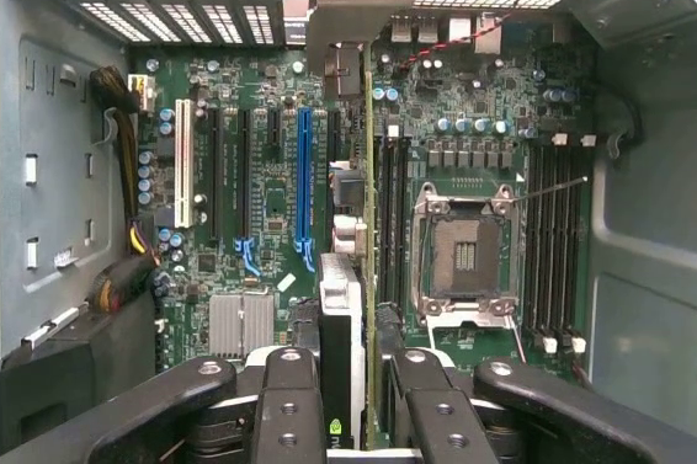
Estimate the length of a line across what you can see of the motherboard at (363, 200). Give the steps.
Physical size ≈ 31.8 cm
Opposite edges: (138, 200), (589, 200)
Size in the image = 589 − 138 = 451 px
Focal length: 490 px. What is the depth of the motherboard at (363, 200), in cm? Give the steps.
Distance = focal length × physical size / size in the image = 490 × 31.8 / 451 = 34.5 cm
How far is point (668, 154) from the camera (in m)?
0.281
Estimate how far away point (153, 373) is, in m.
0.319
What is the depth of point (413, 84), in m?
0.339
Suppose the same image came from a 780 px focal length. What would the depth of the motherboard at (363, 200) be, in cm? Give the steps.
Distance = focal length × physical size / size in the image = 780 × 31.8 / 451 = 55.0 cm
